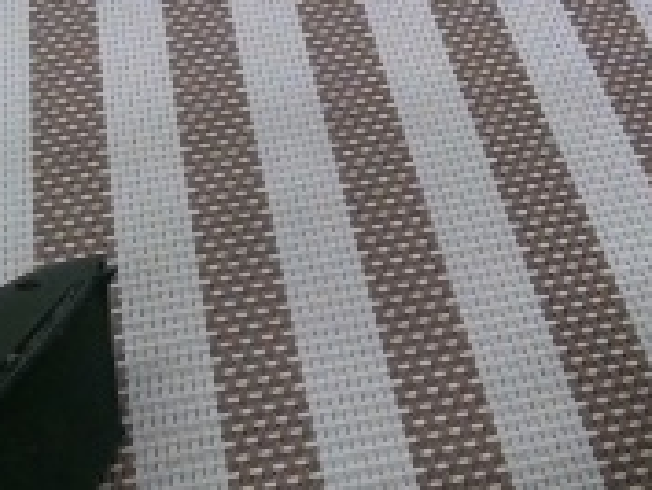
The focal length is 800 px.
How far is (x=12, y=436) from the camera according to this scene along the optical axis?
6.8 cm

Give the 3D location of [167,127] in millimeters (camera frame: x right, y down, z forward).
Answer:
(-25, -18, 126)

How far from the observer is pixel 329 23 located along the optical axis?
137 millimetres

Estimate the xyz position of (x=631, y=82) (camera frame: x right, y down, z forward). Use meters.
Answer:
(0.050, -0.026, 0.129)

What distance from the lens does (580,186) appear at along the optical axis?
0.12 meters

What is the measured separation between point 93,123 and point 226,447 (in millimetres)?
57

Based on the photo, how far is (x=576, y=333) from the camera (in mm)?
107

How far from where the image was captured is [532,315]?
0.357ft

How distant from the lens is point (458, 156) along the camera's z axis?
0.401 feet

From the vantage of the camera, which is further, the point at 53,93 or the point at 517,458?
the point at 53,93

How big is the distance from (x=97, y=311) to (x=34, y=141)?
51 mm

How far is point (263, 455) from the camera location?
10.0 centimetres

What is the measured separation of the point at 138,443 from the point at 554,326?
57mm

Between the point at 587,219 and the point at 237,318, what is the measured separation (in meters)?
0.05

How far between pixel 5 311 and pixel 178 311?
0.110 ft

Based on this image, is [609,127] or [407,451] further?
[609,127]

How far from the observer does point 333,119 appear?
12.6cm

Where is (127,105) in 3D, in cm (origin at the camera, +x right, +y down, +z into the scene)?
(-3.2, -2.2, 12.9)

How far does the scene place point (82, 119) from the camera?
5.01 inches

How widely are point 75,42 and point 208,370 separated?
0.06 metres
